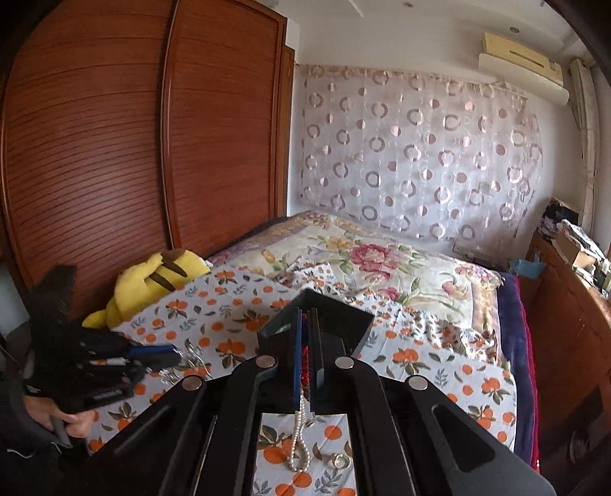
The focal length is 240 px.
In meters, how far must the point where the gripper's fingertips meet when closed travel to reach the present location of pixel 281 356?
0.045

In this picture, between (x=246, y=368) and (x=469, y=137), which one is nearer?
(x=246, y=368)

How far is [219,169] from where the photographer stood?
3.354 feet

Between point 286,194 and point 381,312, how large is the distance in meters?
1.887

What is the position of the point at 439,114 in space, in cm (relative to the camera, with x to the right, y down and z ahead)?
(110.4, -116.8, 142.9)

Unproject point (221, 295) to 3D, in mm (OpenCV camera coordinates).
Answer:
(-169, 79, 455)

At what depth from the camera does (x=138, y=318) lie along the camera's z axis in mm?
365

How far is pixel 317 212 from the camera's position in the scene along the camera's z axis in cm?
160.9

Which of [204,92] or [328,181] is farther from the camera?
[328,181]

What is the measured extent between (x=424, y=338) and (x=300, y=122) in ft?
7.195

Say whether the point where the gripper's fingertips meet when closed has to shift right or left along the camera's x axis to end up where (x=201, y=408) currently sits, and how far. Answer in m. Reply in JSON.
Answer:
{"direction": "left", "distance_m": 0.034}

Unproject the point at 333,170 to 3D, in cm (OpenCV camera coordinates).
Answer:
(28.2, -82.8, 213.8)

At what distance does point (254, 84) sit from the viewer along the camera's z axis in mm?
983

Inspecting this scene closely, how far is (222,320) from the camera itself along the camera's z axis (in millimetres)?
394

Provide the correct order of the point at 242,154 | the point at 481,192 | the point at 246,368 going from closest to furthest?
the point at 246,368 < the point at 242,154 < the point at 481,192

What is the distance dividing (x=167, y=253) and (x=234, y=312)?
38.8 cm

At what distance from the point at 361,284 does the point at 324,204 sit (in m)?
1.499

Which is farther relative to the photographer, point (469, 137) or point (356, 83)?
point (356, 83)

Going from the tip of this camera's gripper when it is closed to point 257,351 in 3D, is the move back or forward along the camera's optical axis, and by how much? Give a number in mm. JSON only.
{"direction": "forward", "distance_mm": 210}

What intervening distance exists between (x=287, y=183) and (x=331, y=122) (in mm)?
798

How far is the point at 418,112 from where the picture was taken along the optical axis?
1.513 meters

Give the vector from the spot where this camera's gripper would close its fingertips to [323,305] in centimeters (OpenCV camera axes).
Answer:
(3.0, 4.2, 25.2)

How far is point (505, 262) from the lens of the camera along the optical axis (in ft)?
4.989

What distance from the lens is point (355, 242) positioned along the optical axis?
52.22 inches

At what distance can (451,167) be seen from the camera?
156.5 cm

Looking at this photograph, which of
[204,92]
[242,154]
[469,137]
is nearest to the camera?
[204,92]

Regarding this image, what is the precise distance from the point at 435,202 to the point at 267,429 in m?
2.052
